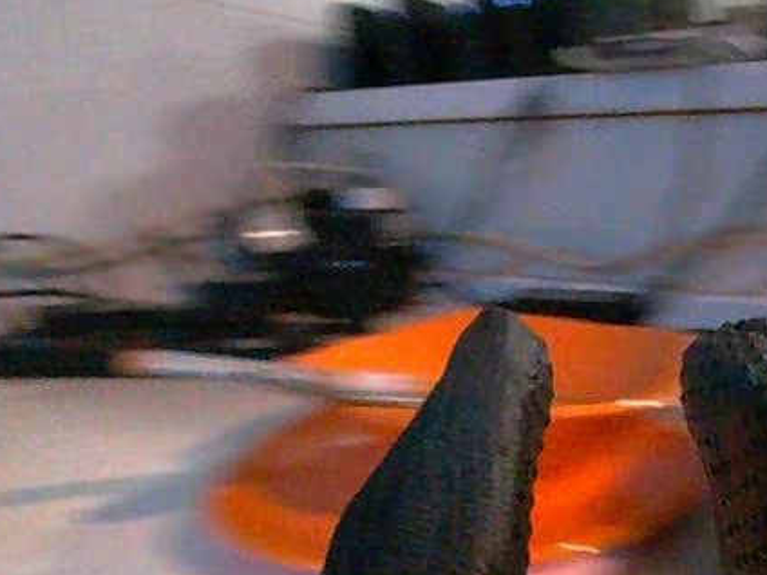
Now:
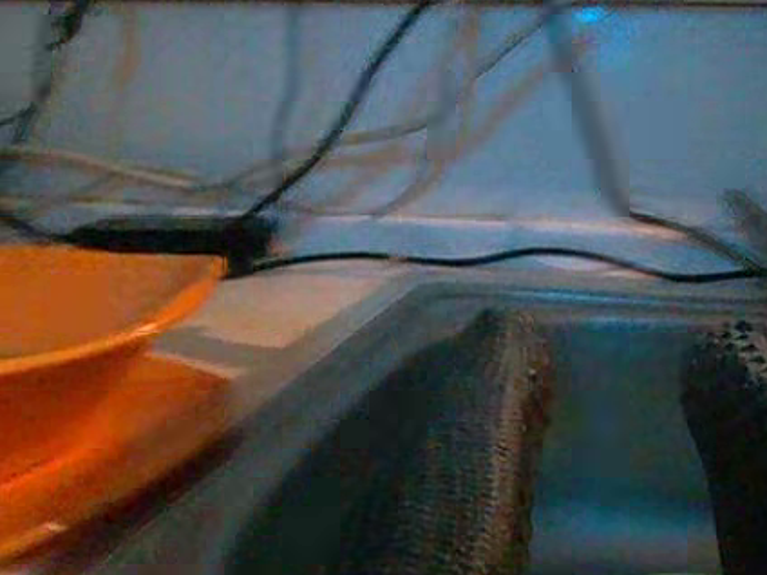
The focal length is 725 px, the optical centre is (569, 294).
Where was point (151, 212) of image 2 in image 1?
[556, 285]
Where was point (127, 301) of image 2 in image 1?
[606, 355]
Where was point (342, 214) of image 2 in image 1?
[717, 293]
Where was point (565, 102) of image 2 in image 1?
out of view
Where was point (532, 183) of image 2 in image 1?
out of view
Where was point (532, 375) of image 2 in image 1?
on the gripper
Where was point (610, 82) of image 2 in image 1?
out of view
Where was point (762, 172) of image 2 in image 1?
out of view
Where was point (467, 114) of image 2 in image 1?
out of view
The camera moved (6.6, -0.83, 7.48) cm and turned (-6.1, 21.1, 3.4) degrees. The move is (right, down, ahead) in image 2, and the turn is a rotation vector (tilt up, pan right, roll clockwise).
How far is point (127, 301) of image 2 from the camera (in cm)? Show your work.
Match in image 1: (606, 355)
Lens distortion: small
Corrected for the turn = (606, 355) rotated by (6.1, -21.1, -3.4) degrees = (333, 284)
Disparity in x = 333 - 127 = 206 px
Pixels from centre = 333 - 569 = -236 px
Depth = (focal length * move right - pixels from centre * move ahead) / disparity = (725 * 6.6 - (-236) * 7.48) / 206 = (4785 - (-1765.28)) / 206 = 6550.28 / 206 = 31.8 cm
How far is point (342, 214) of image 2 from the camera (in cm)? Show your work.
Match in image 1: (717, 293)
Lens distortion: small
Corrected for the turn = (717, 293) rotated by (6.1, -21.1, -3.4) degrees = (444, 214)
Disparity in x = 444 - 342 = 102 px
Pixels from centre = 444 - 569 = -125 px
Depth = (focal length * move right - pixels from centre * move ahead) / disparity = (725 * 6.6 - (-125) * 7.48) / 102 = (4785 - (-935)) / 102 = 5720 / 102 = 56.1 cm
